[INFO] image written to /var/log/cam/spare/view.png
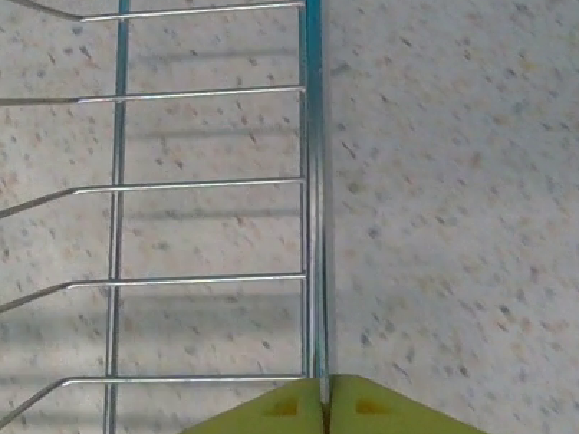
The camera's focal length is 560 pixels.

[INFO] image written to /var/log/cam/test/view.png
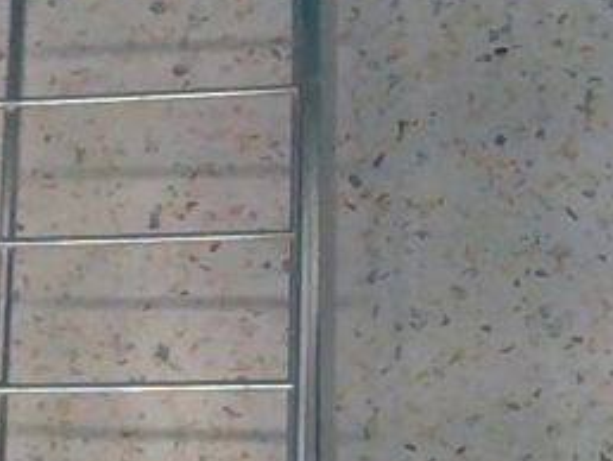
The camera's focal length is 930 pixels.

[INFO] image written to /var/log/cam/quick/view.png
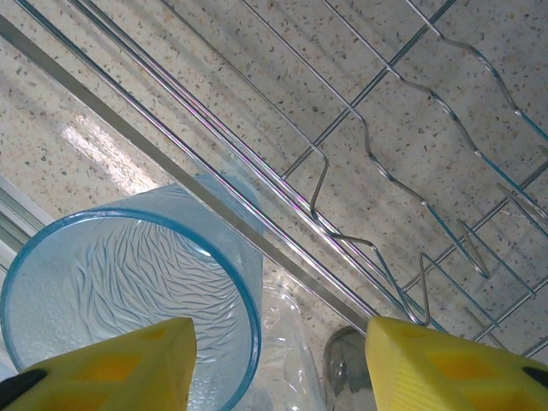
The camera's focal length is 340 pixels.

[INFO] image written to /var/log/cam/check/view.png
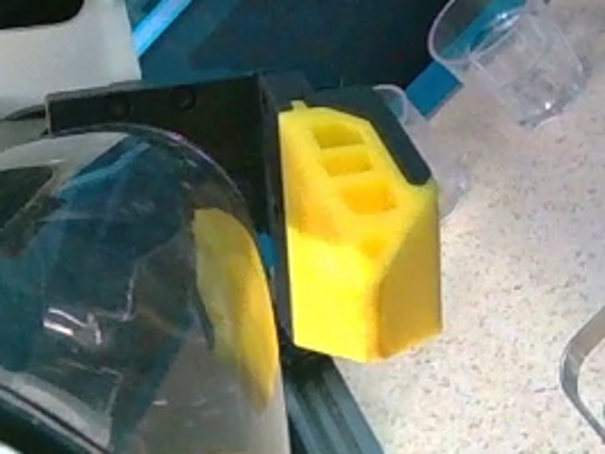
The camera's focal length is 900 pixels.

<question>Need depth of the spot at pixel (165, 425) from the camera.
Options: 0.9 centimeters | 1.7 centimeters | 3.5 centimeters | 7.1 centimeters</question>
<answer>7.1 centimeters</answer>
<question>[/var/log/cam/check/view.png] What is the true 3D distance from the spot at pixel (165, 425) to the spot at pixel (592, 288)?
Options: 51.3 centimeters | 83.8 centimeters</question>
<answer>51.3 centimeters</answer>
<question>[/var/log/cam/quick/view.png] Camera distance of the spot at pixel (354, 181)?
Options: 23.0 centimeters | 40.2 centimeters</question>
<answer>23.0 centimeters</answer>
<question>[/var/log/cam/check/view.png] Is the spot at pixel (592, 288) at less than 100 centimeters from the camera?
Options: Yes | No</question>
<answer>Yes</answer>
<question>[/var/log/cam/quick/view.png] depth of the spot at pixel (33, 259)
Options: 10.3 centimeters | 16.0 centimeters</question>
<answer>10.3 centimeters</answer>
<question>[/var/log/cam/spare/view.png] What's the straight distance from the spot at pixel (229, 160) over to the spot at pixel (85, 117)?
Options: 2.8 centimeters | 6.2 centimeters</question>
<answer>6.2 centimeters</answer>
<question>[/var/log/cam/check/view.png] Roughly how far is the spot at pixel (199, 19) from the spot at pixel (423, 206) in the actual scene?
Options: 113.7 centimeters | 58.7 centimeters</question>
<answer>58.7 centimeters</answer>
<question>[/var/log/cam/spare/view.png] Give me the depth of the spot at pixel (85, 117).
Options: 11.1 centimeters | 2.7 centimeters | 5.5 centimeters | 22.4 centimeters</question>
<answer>22.4 centimeters</answer>
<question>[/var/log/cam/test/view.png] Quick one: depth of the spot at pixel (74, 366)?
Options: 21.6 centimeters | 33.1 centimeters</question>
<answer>21.6 centimeters</answer>
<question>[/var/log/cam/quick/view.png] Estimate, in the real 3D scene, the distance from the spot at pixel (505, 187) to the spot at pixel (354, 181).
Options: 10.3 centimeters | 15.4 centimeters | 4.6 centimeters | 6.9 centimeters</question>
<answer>10.3 centimeters</answer>
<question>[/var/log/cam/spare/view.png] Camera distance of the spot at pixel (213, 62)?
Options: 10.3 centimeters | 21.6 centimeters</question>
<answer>21.6 centimeters</answer>
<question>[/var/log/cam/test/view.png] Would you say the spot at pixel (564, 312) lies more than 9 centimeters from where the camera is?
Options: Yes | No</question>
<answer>Yes</answer>
